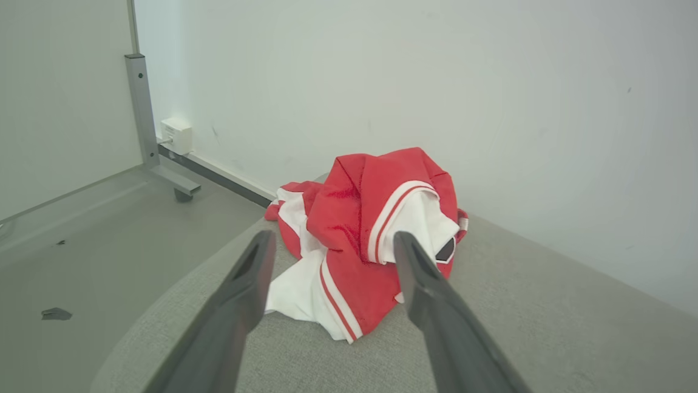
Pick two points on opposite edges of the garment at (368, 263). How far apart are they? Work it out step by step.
Actual size ≈ 15.4 cm
Edge pixels: (324, 181), (392, 308)
Size in pixels = √((392 − 324)² + (308 − 181)²) = 144 px
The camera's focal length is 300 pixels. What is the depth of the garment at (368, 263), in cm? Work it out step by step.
Distance from the camera = focal length × actual size / size in pixels = 300 × 15.4 / 144 = 32.1 cm
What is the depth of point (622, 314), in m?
0.36
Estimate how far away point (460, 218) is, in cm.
38.0
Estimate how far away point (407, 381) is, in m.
0.24
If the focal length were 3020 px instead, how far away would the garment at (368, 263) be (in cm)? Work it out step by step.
Distance from the camera = focal length × actual size / size in pixels = 3020 × 15.4 / 144 = 323.0 cm
